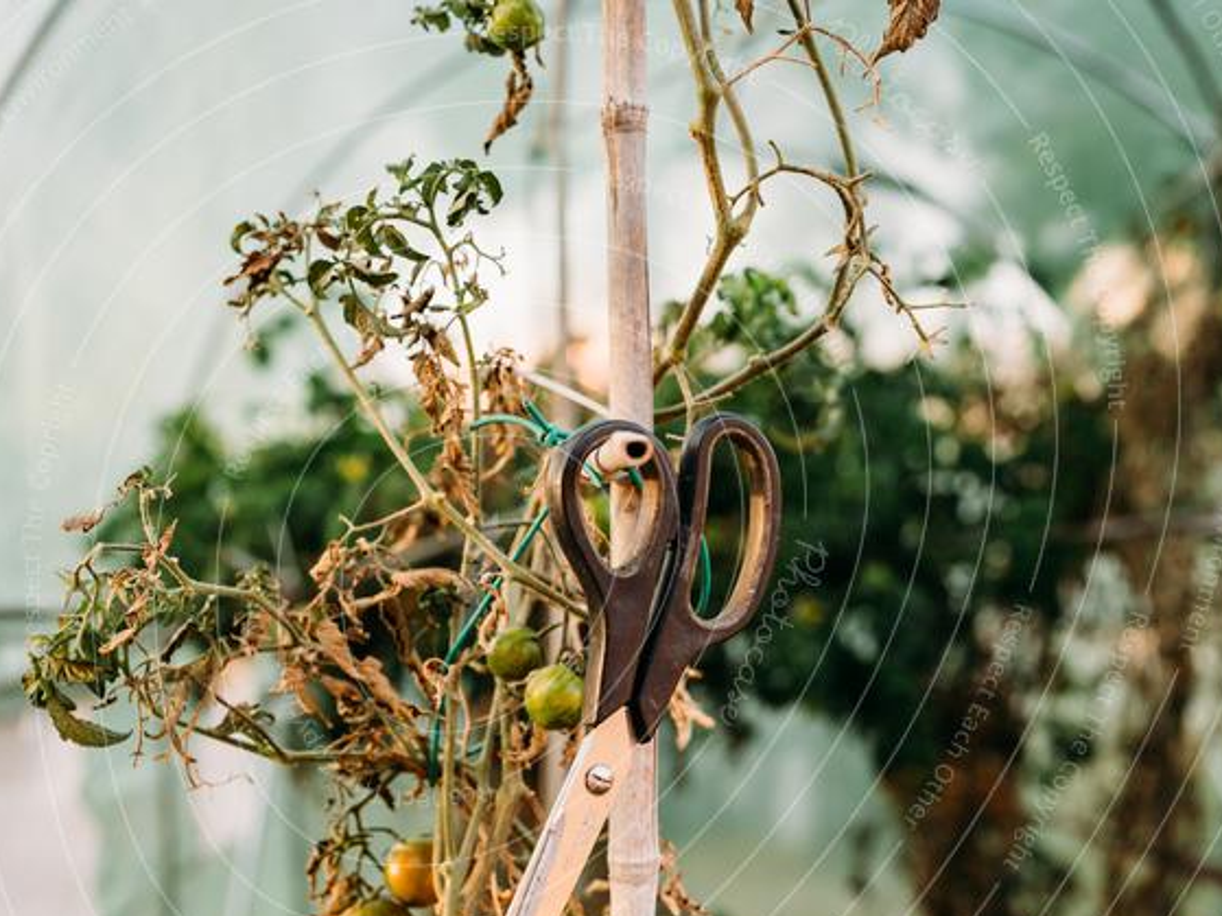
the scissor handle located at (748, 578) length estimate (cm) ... 10
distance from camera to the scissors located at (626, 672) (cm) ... 54
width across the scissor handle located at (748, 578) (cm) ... 3
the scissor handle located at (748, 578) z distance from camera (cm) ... 55
